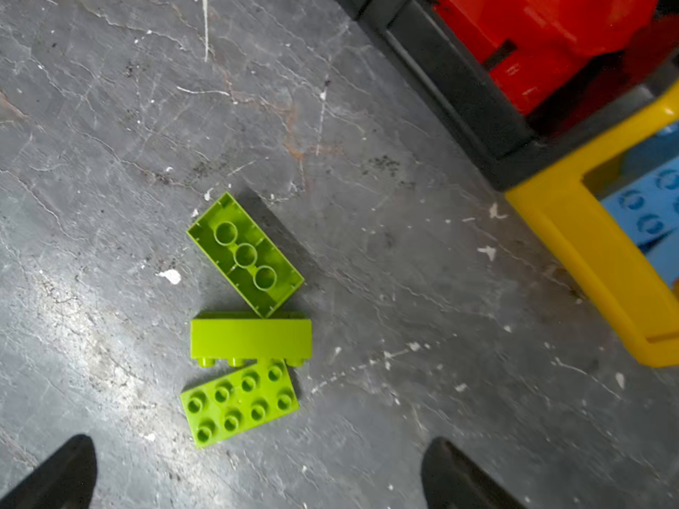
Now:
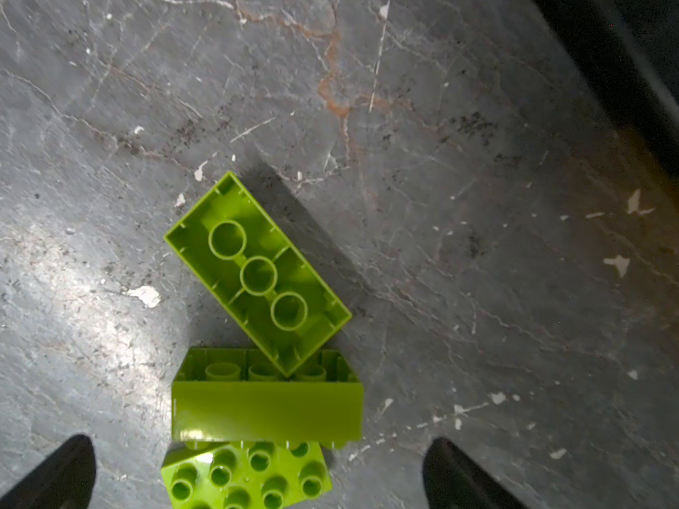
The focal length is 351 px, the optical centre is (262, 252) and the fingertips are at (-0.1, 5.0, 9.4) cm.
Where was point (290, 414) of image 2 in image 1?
[266, 339]
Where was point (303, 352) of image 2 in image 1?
[275, 305]
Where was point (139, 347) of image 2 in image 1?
[166, 311]
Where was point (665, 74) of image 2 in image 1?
[476, 131]
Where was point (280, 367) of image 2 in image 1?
[259, 314]
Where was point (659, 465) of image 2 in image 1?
[535, 396]
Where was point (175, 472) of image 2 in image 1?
[190, 395]
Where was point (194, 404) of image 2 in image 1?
[202, 335]
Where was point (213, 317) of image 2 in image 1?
[216, 290]
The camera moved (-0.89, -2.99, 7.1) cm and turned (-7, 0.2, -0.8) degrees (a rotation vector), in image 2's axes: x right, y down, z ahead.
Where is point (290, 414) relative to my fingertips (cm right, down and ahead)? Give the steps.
In image 1: (266, 339)
Lens distortion: small
With the camera's turn undone = (266, 339) rotated by (7, -0.2, 0.8) degrees = (264, 295)
Shift in y = 295 − 414 = -119 px
Pixels from centre = 295 − 252 = 43 px
Depth = (focal length × move down − pixels from centre × move ahead) / shift = (351 × (-2.99) − 43 × 7.1) / (-119) = (-1049.49 − 305.3) / (-119) = -1354.79 / (-119) = 11.4 cm
Right of the camera ≈ 0.9 cm
Down from the camera ≈ 4.9 cm
Offset = (right, down, depth) − fingertips = (0.9, 4.9, 11.4) − (-0.1, 5.0, 9.4) = (1.0, -0.1, 2.0) cm
Between the fingers? no
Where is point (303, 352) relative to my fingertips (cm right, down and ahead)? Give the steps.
In image 1: (275, 305)
Lens distortion: small
With the camera's turn undone = (275, 305) rotated by (7, -0.2, 0.8) degrees = (273, 262)
Shift in y = 262 − 352 = -90 px
Pixels from centre = 262 − 252 = 10 px
Depth = (focal length × move down − pixels from centre × move ahead) / shift = (351 × (-2.99) − 10 × 7.1) / (-90) = (-1049.49 − 71) / (-90) = -1120.49 / (-90) = 12.4 cm
Right of the camera ≈ 1.4 cm
Down from the camera ≈ 3.3 cm
Offset = (right, down, depth) − fingertips = (1.4, 3.3, 12.4) − (-0.1, 5.0, 9.4) = (1.5, -1.7, 3.0) cm
Between the fingers? no
